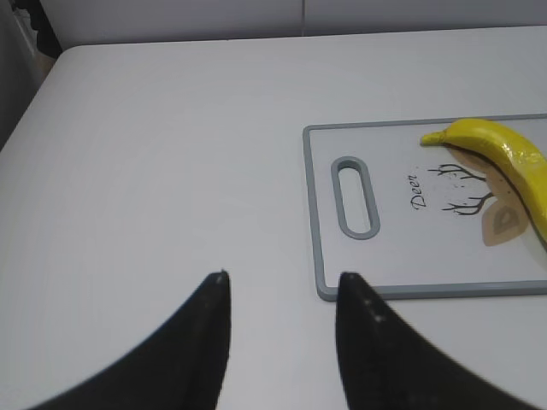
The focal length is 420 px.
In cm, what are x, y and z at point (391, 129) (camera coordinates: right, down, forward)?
(13.7, -7.5, 49.9)

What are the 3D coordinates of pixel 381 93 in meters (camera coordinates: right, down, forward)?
(0.139, -0.130, 0.552)

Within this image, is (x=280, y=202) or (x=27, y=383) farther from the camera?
(x=280, y=202)

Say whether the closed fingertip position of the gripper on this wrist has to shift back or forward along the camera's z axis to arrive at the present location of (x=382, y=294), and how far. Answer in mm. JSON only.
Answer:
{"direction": "forward", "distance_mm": 246}

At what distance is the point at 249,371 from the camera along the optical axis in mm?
335

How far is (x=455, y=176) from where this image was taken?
44.5 centimetres

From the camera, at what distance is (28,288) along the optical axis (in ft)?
1.292

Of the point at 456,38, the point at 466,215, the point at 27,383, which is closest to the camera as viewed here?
the point at 27,383

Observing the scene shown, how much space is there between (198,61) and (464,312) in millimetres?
491

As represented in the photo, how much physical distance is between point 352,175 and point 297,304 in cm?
16.2

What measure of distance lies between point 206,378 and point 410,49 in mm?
620

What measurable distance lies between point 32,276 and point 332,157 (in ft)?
1.077

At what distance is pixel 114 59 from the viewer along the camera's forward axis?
0.650m

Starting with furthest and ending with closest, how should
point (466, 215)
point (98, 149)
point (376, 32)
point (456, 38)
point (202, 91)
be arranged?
point (376, 32), point (456, 38), point (202, 91), point (98, 149), point (466, 215)

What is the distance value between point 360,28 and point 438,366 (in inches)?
26.44

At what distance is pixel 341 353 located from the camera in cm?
11.1

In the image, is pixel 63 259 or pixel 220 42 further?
pixel 220 42

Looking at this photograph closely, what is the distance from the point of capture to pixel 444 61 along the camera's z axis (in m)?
0.589

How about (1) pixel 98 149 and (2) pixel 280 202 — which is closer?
(2) pixel 280 202

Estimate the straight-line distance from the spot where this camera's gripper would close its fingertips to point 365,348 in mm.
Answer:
35

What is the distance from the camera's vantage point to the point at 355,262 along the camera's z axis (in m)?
0.388

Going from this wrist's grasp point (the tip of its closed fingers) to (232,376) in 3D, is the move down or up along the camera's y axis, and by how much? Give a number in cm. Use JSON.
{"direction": "down", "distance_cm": 11.2}

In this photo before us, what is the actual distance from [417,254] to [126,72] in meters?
0.484

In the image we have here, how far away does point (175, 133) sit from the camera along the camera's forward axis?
52.7 centimetres

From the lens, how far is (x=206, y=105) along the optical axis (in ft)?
1.839

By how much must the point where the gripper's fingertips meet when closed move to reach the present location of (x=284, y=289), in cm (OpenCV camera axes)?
(0.6, 5.5, 25.8)

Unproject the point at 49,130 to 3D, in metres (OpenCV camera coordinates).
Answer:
(-0.292, -0.081, 0.547)
